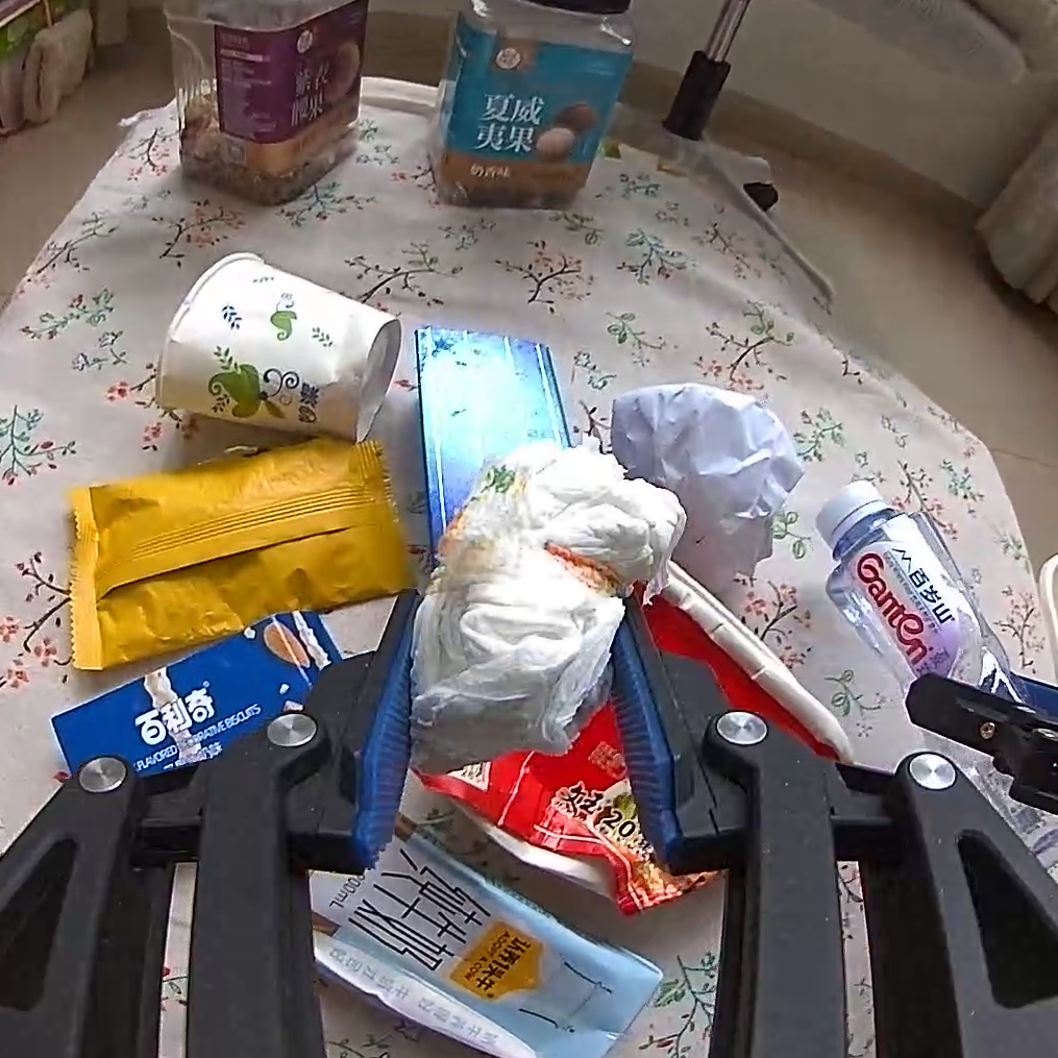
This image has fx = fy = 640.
Toward the blue biscuit packet: does the crumpled white plastic bag at 541,586 go closer to the camera or farther from the camera?
a. farther b. closer
-> a.
In the camera view, which way is the yellow wrapper from the crumpled white plastic bag at 541,586: left or right?
a. left b. right
-> a.
Does moving the crumpled white plastic bag at 541,586 to where the blue box at 489,409 is mean moving it farther from the camera or closer to the camera?
a. farther b. closer
-> a.
